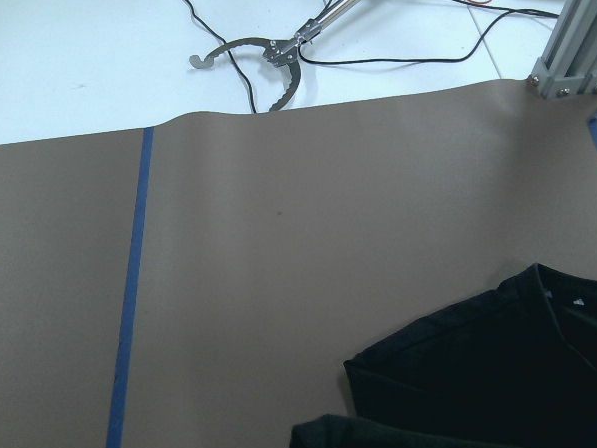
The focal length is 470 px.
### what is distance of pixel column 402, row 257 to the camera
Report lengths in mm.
360 mm

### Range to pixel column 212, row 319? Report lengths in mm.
345 mm

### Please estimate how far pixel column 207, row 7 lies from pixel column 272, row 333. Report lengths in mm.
576 mm

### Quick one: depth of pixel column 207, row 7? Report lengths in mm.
718 mm

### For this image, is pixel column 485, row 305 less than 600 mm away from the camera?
yes

